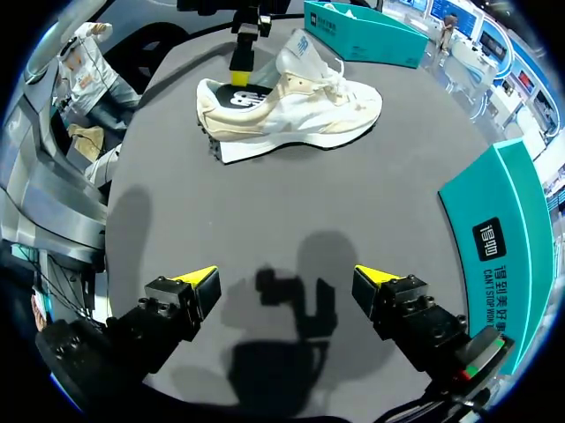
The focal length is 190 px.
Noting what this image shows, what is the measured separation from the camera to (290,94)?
0.632 feet

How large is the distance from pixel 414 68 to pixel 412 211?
56.1cm

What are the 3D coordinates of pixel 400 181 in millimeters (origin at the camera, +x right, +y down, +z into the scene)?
(174, -32, 248)

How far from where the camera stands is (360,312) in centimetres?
18.8

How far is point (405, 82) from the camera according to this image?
1.161 feet

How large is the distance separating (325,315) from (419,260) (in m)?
0.150

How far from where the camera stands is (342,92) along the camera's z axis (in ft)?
0.713

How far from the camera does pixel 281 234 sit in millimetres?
229

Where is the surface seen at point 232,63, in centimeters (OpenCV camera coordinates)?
(-6.5, -16.8, 17.3)

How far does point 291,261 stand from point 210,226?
11.6 centimetres

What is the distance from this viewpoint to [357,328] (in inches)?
7.09

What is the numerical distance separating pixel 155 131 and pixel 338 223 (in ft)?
1.333

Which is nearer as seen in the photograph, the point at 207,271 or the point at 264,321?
the point at 207,271

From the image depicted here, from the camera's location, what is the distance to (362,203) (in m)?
0.239

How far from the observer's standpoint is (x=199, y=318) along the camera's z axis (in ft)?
0.245

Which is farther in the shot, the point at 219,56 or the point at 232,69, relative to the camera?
the point at 219,56

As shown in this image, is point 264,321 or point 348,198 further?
point 348,198
